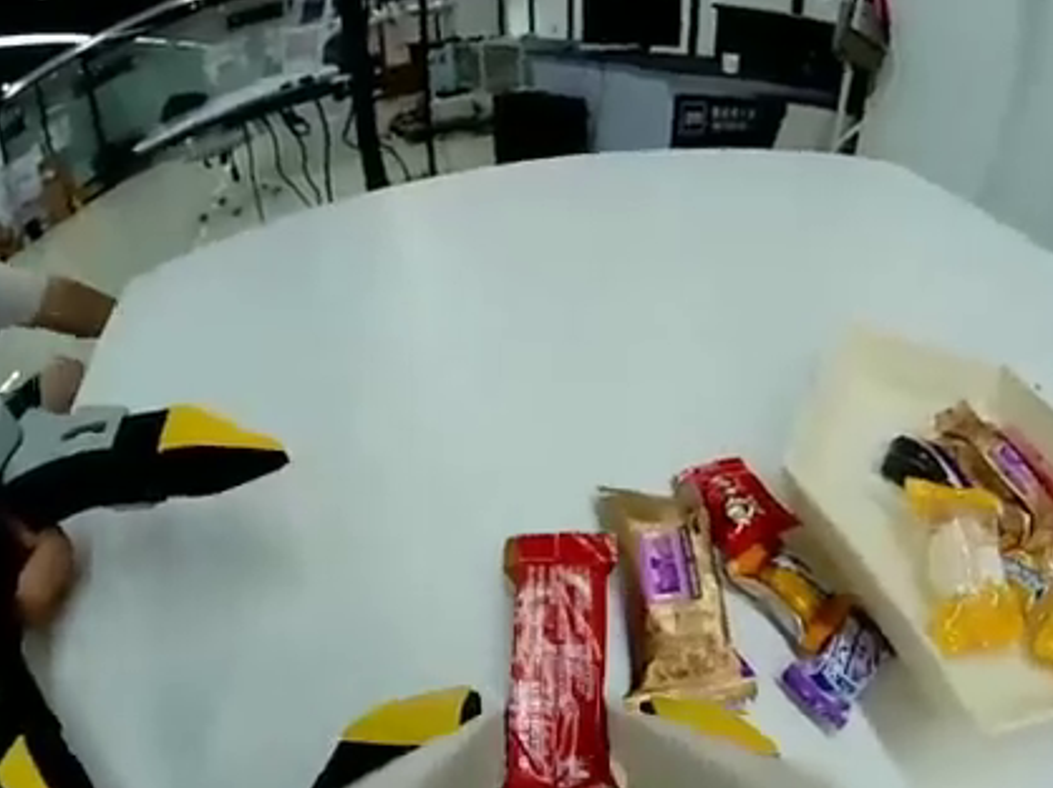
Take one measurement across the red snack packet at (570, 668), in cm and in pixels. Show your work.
Real size ≈ 2.6 cm
Opposite edges: (512, 668), (603, 668)
Size in the image = 603 - 512 = 91 px
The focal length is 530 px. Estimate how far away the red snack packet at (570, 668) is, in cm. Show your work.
Distance = focal length * real size / size in the image = 530 * 2.6 / 91 = 15.1 cm
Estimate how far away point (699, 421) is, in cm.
23.5
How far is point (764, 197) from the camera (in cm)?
46.4
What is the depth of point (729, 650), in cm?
14.7
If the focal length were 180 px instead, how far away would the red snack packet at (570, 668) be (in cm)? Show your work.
Distance = focal length * real size / size in the image = 180 * 2.6 / 91 = 5.1 cm
